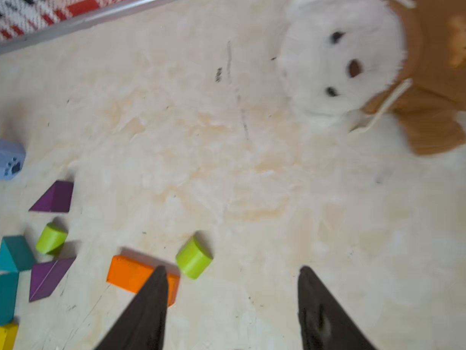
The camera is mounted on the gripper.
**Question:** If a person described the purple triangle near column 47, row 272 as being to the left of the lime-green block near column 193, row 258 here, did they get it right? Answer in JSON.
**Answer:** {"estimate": "yes"}

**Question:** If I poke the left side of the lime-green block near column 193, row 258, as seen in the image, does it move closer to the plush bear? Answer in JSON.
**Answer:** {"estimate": "yes"}

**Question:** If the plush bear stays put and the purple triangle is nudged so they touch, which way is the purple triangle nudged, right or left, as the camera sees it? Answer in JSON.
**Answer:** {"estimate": "right"}

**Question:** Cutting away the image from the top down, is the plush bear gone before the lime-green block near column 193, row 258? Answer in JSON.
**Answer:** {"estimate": "yes"}

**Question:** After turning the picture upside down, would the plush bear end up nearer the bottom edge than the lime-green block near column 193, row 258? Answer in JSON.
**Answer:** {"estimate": "yes"}

